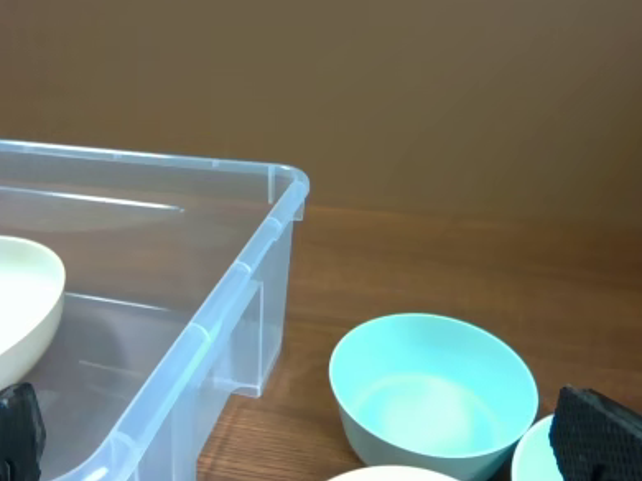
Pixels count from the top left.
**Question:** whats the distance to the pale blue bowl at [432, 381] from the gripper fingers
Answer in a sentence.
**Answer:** The distance from the fingertips to the pale blue bowl at [432, 381] is 29.2 cm.

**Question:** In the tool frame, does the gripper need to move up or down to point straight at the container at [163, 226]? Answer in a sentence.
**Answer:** To aim directly at the container at [163, 226], the end effector must shift, in its own frame, down.

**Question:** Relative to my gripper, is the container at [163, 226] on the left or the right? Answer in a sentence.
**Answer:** In this image, the container at [163, 226] sits on the gripper's left.

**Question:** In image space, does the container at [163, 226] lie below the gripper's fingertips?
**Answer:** No.

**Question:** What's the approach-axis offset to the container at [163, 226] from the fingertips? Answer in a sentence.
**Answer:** Projected onto the approach axis, the distance from the fingertips to the container at [163, 226] comes to 29.5 cm.

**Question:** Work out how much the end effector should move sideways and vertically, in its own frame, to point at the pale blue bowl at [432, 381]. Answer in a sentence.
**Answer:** To line the gripper up with the pale blue bowl at [432, 381] in its own frame, it should move 8.1 cm to the right and 18.2 cm down.

